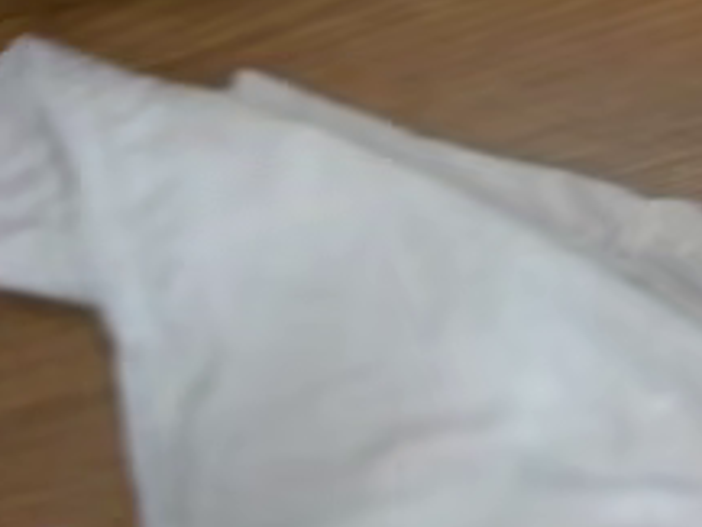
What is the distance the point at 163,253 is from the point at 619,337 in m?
0.186

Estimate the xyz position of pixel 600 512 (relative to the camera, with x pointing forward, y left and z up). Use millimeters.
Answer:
(414, -99, -100)

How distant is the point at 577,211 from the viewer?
44.9 cm

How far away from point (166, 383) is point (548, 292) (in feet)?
0.510

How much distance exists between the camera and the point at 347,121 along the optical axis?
1.532 ft

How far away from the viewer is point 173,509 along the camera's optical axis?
0.428 meters

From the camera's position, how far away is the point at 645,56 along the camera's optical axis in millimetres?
466

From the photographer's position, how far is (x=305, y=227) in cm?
45.4

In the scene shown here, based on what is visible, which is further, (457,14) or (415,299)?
(457,14)

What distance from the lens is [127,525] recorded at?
42.8cm

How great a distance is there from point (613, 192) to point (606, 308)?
2.08 inches

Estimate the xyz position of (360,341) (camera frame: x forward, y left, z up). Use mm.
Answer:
(440, -6, -31)

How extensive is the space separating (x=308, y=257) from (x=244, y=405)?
65 millimetres

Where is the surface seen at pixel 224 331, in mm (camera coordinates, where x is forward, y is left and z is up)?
(444, 47, -27)

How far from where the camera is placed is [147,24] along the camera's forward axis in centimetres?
48.4

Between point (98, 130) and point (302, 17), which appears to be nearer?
point (98, 130)

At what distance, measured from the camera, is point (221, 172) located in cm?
44.7

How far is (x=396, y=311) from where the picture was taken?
0.442 m

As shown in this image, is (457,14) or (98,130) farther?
(457,14)

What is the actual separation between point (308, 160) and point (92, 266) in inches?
3.70

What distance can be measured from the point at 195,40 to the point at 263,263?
0.106 m
